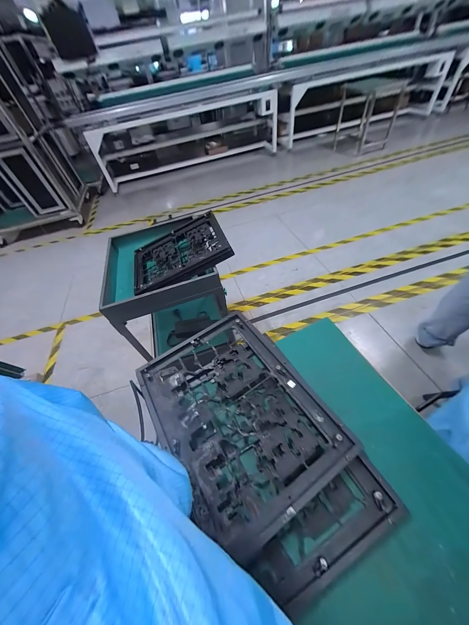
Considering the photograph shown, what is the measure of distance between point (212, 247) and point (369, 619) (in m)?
0.787

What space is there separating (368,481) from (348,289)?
1.281 metres

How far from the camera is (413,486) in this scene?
31.7cm

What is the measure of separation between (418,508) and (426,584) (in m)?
0.072

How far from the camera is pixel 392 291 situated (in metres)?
1.343

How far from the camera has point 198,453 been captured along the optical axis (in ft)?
1.163

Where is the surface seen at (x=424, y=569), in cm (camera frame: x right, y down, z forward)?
(23.2, 31.5, 26.7)

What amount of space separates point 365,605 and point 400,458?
0.579 feet

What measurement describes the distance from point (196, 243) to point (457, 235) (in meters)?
2.060

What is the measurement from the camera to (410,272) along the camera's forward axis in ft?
4.747

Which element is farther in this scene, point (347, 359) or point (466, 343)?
point (466, 343)

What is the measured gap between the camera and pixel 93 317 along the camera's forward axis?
1522 millimetres

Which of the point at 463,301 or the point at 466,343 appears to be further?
the point at 466,343

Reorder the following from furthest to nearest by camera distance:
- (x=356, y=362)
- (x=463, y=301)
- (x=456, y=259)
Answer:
(x=456, y=259) → (x=463, y=301) → (x=356, y=362)

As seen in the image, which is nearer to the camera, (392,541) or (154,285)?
(392,541)

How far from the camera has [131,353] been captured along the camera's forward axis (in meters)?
1.349

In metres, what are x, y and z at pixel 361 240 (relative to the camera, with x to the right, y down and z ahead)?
(0.982, -0.562, 1.690)

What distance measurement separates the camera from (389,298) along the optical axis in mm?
1311

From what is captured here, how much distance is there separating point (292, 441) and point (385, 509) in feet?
0.451

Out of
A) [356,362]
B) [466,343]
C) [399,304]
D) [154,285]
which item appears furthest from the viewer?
[399,304]

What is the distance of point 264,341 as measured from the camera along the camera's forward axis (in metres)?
0.469

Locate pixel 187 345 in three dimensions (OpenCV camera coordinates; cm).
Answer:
(-10.4, 7.4, 47.9)

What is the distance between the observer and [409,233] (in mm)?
1741
